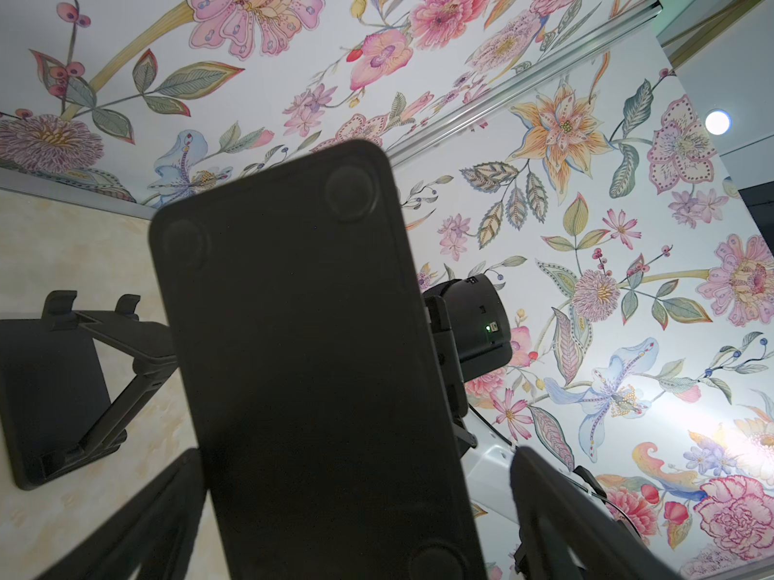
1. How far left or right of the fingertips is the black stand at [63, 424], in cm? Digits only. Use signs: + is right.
-22.7
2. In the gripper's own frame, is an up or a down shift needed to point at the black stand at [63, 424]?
down
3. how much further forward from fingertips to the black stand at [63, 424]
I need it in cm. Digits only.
11.4
